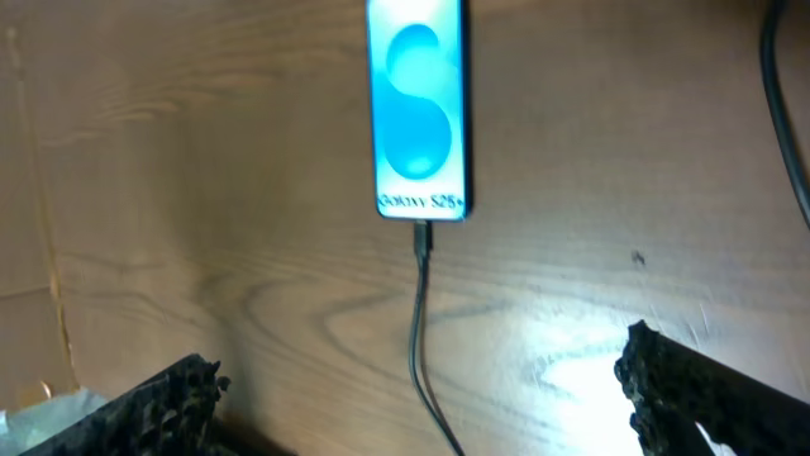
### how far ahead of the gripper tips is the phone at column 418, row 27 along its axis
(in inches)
Along the tool axis, the phone at column 418, row 27 sits beyond the tool tip by 8.7 in.

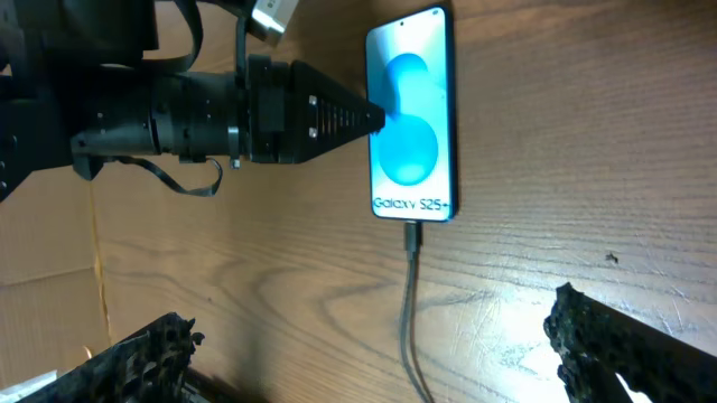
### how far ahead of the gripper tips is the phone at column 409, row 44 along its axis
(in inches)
Along the tool axis, the phone at column 409, row 44 sits beyond the tool tip by 8.9 in.

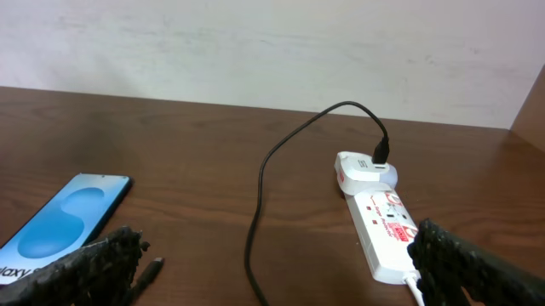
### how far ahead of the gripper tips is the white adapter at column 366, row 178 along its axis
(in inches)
Along the tool axis, the white adapter at column 366, row 178 sits beyond the tool tip by 8.9 in.

